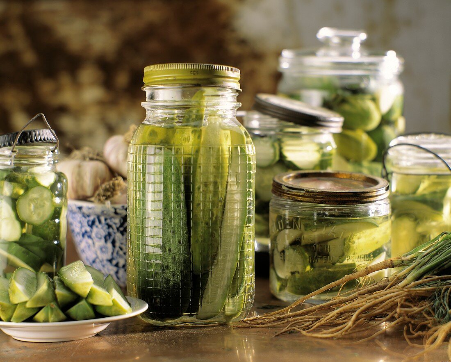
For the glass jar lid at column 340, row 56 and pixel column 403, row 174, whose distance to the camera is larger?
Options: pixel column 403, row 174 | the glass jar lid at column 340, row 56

the glass jar lid at column 340, row 56

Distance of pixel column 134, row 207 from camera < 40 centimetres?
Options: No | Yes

No

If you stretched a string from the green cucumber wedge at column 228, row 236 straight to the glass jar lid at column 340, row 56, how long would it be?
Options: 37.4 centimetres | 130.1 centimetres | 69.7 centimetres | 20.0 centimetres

37.4 centimetres

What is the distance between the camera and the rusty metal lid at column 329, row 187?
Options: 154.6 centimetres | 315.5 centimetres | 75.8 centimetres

75.8 centimetres

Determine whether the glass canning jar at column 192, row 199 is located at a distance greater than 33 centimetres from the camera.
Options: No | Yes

Yes

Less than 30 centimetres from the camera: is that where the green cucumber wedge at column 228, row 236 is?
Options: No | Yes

No

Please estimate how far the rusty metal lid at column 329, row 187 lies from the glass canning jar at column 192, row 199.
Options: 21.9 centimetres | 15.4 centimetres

15.4 centimetres

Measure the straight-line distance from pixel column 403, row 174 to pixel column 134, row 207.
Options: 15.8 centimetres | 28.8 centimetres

28.8 centimetres

